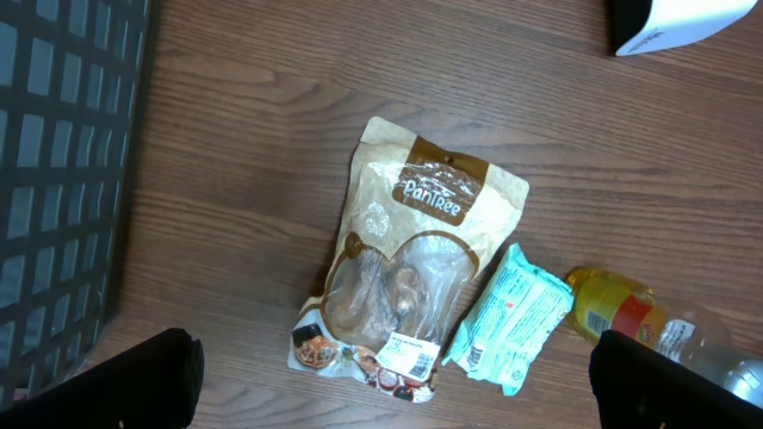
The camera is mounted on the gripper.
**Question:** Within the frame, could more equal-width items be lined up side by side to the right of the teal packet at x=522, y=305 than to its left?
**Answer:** No

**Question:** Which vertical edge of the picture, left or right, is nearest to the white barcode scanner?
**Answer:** Right

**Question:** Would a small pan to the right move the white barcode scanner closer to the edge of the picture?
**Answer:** No

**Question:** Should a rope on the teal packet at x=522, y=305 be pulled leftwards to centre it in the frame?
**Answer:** Yes

